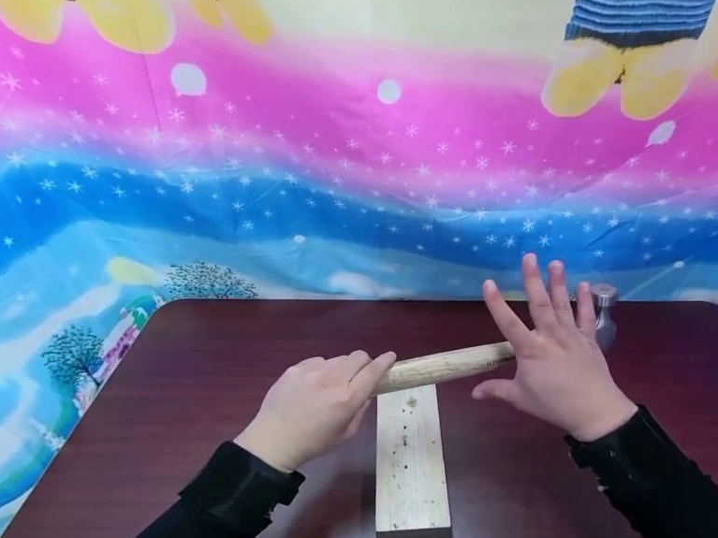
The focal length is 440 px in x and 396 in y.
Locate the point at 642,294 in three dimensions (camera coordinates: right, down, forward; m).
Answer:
(0.510, 0.050, 0.727)

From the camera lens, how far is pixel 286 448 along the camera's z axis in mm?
361

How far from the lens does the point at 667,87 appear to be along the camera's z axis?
477mm

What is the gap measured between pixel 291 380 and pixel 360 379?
0.06m

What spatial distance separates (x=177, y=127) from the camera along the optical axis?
605 millimetres

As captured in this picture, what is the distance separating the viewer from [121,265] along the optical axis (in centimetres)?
77.0

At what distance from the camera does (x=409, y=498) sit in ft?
1.51

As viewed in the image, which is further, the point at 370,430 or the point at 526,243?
the point at 526,243

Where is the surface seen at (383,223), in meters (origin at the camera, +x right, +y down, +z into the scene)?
(0.037, -0.072, 0.648)

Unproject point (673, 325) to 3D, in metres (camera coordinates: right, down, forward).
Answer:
(0.605, 0.120, 0.766)

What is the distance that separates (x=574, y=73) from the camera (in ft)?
1.55

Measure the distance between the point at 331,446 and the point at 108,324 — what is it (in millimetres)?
533

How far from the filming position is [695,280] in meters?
0.69

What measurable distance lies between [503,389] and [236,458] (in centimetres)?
24.1

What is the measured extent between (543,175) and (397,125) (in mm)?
220

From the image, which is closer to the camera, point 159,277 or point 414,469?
point 414,469

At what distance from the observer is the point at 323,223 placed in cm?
70.2

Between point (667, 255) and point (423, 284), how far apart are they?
400mm

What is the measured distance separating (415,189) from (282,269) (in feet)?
0.96

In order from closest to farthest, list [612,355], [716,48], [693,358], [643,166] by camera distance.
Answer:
[716,48] → [643,166] → [693,358] → [612,355]

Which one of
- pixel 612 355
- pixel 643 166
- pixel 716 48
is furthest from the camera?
pixel 612 355

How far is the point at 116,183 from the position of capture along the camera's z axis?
67.7 centimetres
